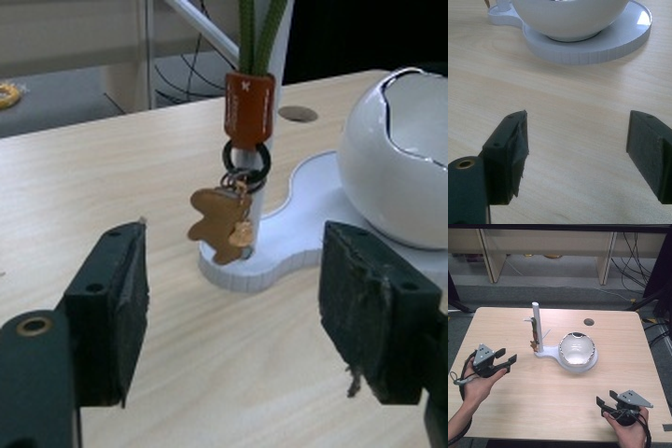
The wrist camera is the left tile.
- shallower of point (333, 153) and the keychain at (223, 219): The keychain at (223, 219).
- lens-to-point (60, 278) distance: 266 mm.
- estimated depth of point (241, 402): 211 mm.
- distance from camera to point (347, 422): 209 mm.
- point (148, 204) depth from viewpoint: 340 mm.
